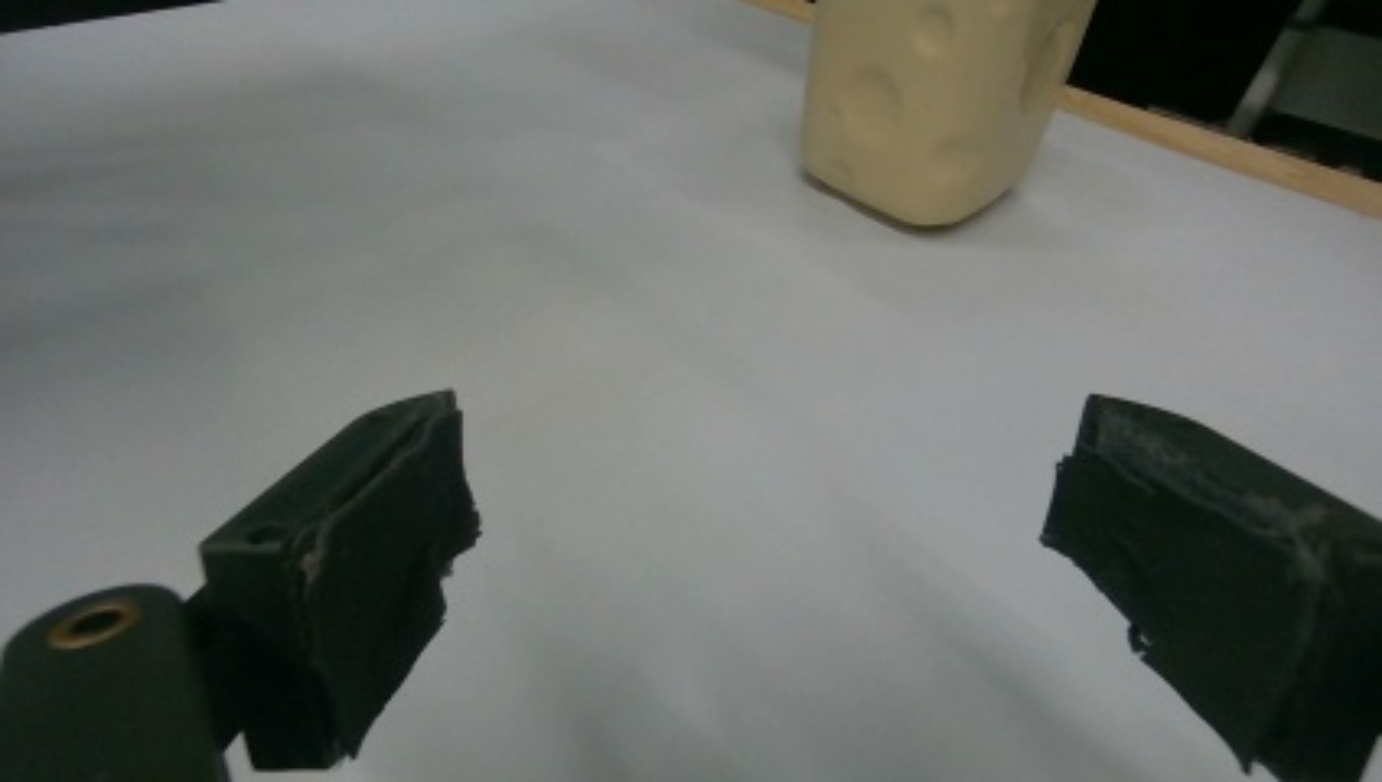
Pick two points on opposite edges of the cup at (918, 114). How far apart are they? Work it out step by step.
Real size ≈ 9.8 cm
Opposite edges: (803, 114), (1051, 114)
Apparent size = 1051 - 803 = 248 px
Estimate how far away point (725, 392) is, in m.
0.224
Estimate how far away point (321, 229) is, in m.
0.281
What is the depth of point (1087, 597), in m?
0.176
